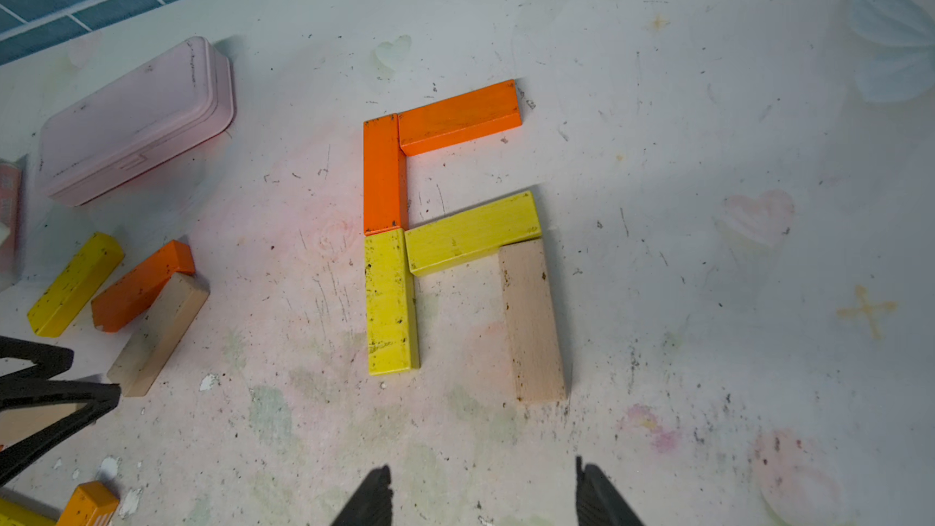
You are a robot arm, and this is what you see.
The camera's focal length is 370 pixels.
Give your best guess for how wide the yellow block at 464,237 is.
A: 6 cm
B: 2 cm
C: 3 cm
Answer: C
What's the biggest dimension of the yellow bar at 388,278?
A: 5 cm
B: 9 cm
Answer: B
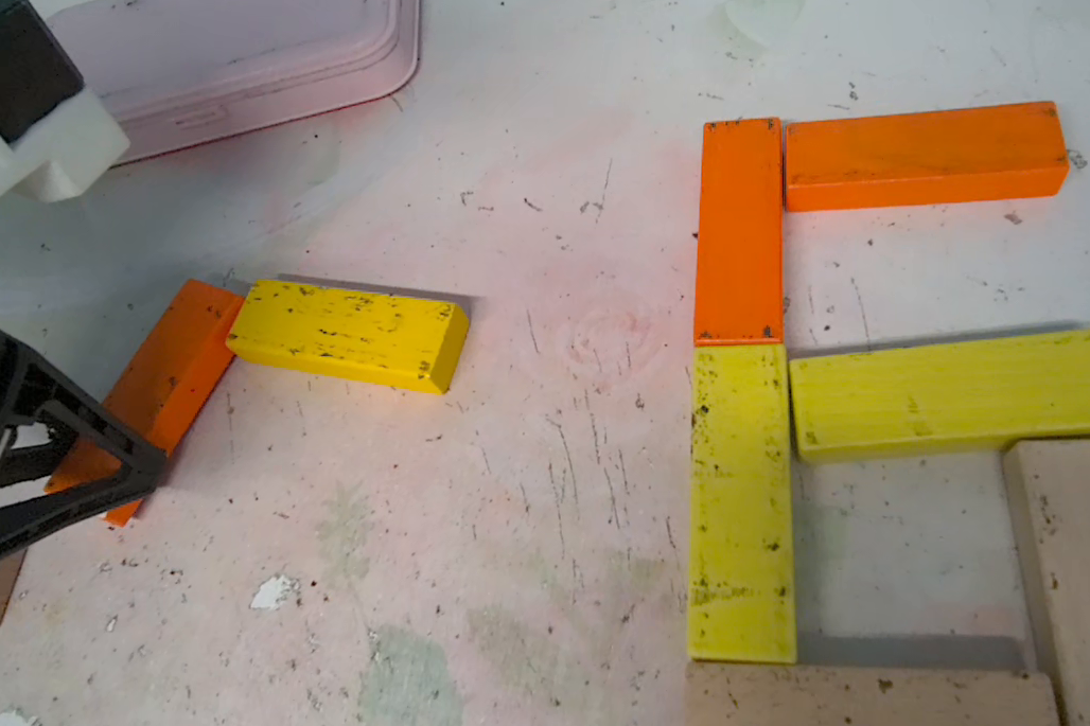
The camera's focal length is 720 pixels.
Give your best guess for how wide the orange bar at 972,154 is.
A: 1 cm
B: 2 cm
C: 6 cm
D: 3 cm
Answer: D
